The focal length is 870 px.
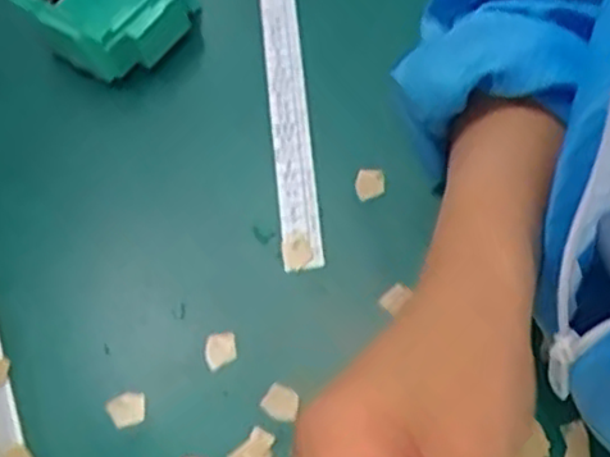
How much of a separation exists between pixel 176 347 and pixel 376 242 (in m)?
0.109

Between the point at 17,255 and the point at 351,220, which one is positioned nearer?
the point at 351,220

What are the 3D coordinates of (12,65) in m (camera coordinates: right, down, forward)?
(-0.168, -0.093, 0.512)

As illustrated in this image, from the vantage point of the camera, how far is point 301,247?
428 mm

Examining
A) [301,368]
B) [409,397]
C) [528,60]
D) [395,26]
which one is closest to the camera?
[409,397]

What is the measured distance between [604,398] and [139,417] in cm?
20.9

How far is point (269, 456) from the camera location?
38.1 cm

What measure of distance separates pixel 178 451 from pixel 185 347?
0.165ft

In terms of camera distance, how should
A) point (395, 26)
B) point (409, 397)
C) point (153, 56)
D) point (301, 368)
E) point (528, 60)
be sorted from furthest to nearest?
point (395, 26)
point (153, 56)
point (301, 368)
point (528, 60)
point (409, 397)

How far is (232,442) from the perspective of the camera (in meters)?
0.385

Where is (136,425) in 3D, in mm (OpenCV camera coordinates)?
(-76, 89, 395)

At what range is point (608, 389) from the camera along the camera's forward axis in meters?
0.286

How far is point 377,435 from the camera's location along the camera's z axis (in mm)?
236

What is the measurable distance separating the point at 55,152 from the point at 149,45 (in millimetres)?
93

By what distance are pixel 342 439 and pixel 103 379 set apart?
20.2 centimetres

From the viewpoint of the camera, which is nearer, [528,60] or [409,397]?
[409,397]

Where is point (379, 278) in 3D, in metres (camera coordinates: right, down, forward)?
(0.036, 0.024, 0.419)

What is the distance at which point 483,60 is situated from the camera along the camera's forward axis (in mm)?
332

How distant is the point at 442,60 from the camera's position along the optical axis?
341 millimetres

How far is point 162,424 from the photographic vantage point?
15.49 inches

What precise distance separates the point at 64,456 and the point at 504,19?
269mm

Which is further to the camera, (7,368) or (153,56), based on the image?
(153,56)

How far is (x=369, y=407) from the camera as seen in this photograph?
0.242 meters
